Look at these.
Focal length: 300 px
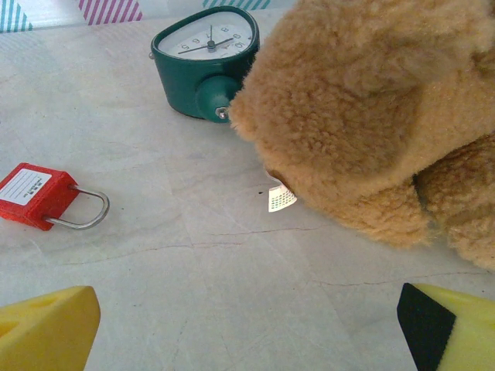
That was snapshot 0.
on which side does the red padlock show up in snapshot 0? Left
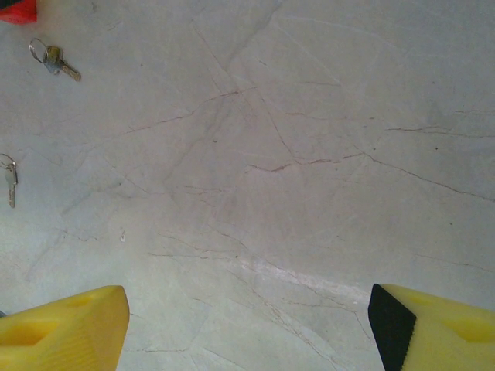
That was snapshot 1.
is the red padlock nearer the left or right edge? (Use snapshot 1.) Left
